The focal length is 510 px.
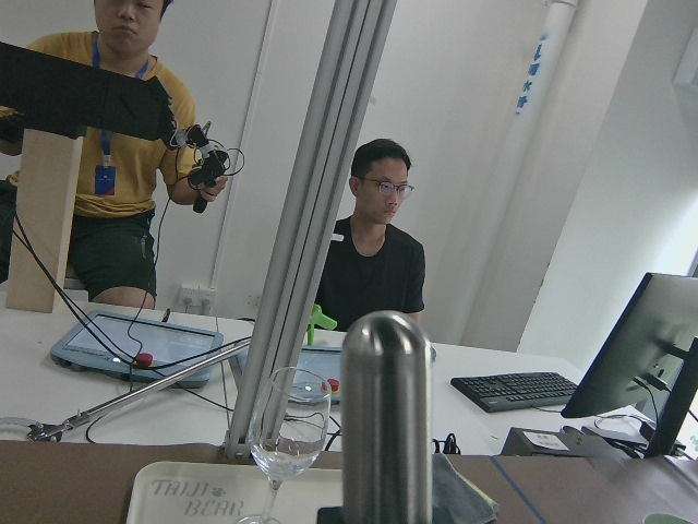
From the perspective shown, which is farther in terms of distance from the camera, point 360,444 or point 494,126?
point 494,126

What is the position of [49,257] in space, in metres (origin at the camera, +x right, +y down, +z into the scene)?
(-0.660, -0.017, 1.115)

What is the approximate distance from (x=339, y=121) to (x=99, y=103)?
72.7 centimetres

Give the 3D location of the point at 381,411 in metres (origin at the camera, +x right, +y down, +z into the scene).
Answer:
(0.007, 0.034, 0.120)

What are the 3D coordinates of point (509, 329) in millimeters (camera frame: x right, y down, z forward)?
(771, 309, 2442)

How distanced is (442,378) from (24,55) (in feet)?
3.916

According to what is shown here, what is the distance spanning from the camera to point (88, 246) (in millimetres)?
1462

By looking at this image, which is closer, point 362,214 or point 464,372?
point 464,372

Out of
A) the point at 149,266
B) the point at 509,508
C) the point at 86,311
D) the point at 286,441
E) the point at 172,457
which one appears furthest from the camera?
the point at 149,266

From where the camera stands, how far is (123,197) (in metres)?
1.601

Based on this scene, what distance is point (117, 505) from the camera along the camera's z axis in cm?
54.4

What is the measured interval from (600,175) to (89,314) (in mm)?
2059

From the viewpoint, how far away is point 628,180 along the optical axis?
2268 millimetres

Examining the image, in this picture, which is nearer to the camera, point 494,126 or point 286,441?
point 286,441

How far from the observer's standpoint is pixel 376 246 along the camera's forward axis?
5.632 feet

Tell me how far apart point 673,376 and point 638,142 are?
1422mm

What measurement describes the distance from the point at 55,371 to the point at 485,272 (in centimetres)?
212.4

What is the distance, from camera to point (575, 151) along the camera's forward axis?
2.241 m

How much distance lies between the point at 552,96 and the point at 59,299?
7.236 ft

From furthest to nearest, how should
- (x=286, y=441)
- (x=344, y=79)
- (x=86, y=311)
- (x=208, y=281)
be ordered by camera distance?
(x=208, y=281) → (x=86, y=311) → (x=344, y=79) → (x=286, y=441)

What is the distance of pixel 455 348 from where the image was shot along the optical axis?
5.243 ft

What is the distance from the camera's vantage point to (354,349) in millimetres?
124

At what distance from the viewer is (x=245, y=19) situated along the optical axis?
226.6 cm
